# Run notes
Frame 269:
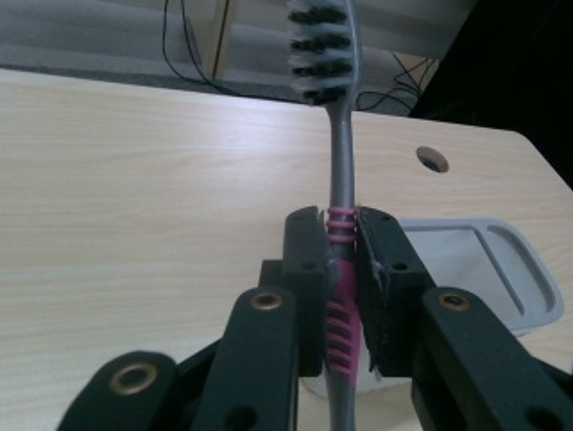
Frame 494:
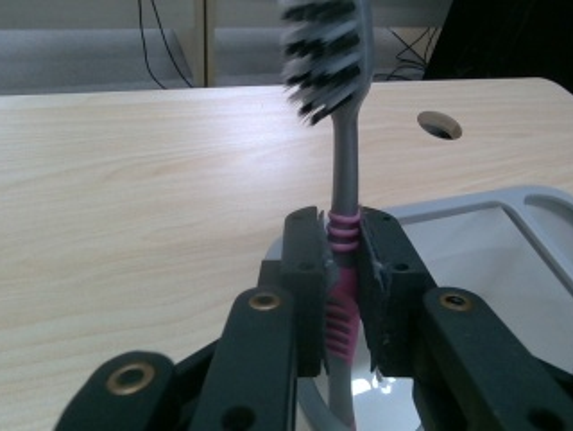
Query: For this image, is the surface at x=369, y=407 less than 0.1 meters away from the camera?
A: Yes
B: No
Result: B: No
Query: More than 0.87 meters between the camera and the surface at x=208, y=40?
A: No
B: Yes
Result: B: Yes
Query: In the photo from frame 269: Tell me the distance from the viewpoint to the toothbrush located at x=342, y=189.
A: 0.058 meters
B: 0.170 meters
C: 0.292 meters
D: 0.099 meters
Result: D: 0.099 meters
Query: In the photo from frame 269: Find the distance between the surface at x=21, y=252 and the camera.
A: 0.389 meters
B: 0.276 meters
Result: B: 0.276 meters
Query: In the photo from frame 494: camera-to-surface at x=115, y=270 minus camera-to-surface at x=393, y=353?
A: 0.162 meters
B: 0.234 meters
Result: A: 0.162 meters
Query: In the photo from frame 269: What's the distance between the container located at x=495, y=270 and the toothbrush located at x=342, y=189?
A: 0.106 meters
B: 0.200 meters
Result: B: 0.200 meters
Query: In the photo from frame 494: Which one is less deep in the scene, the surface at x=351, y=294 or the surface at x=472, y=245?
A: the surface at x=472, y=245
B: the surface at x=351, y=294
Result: B: the surface at x=351, y=294
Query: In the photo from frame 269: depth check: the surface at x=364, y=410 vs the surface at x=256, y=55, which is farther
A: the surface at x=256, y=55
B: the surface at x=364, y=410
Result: A: the surface at x=256, y=55
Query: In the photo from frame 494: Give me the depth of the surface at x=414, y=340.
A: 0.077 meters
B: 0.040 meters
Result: A: 0.077 meters
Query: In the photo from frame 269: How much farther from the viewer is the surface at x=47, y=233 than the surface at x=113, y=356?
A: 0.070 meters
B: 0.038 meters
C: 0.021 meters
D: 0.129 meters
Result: B: 0.038 meters
